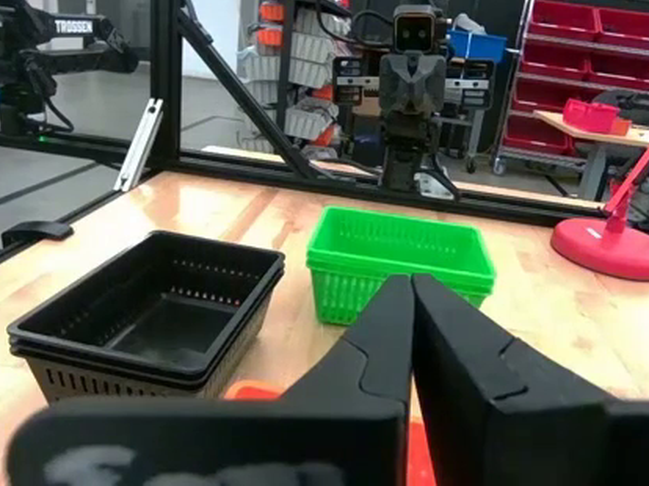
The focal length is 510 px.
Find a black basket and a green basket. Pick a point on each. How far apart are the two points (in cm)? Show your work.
Black basket: pixel (145, 331), depth: about 37.4 cm
Green basket: pixel (441, 245), depth: about 49.4 cm
Offset across the image: about 24.3 cm
Depth offset = 49.4 - 37.4 = 12.0 cm
Total distance = sqrt(offset across the image^2 + depth offset^2) = sqrt(24.3^2 + 12.0^2) = 27.1 cm
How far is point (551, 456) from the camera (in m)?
0.044
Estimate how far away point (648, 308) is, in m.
0.528
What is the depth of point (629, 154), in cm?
261.3
